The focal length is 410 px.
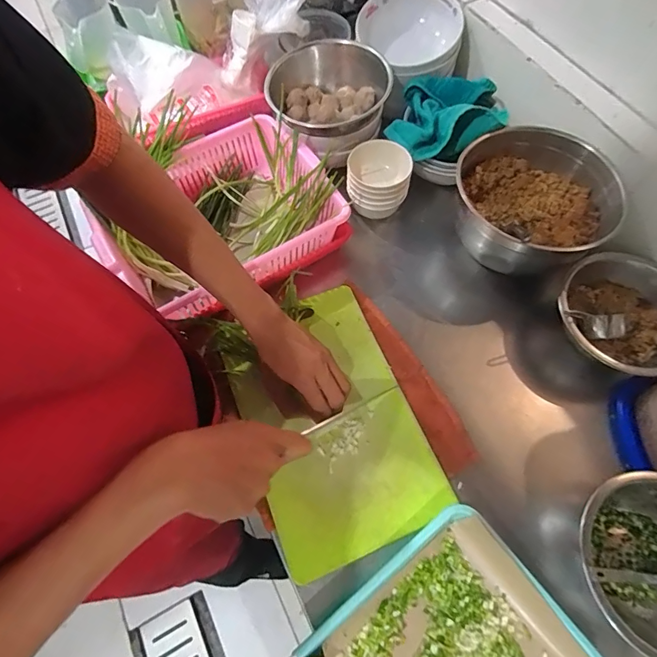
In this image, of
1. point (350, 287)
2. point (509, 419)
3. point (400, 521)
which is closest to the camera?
point (400, 521)

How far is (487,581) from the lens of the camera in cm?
44.6

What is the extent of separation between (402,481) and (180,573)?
314 millimetres

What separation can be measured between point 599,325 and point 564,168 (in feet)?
0.797

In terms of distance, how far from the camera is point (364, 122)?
665 millimetres

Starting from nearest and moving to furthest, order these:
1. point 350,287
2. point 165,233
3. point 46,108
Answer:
point 46,108, point 165,233, point 350,287

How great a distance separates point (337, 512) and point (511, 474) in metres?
0.223

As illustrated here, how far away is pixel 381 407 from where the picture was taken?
52.4 cm

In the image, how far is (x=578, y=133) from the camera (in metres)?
0.568

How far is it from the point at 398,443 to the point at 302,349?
0.551 ft

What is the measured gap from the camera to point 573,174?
1.959 feet

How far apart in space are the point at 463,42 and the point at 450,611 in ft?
2.693

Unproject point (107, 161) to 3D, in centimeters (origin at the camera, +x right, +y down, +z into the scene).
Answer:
(-19.2, -14.5, 35.4)

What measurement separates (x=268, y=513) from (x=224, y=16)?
898 mm

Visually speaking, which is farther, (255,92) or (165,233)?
(255,92)

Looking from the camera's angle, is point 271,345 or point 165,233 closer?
point 165,233

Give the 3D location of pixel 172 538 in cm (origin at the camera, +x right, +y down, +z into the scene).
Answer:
(-17.3, 23.3, 45.2)

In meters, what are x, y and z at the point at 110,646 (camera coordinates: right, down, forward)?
(-0.602, 0.877, 1.124)

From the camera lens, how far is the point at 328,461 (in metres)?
0.492

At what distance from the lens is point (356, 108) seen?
0.690m

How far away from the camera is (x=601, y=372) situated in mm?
573

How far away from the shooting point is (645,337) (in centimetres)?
54.9

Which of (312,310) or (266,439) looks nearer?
(266,439)
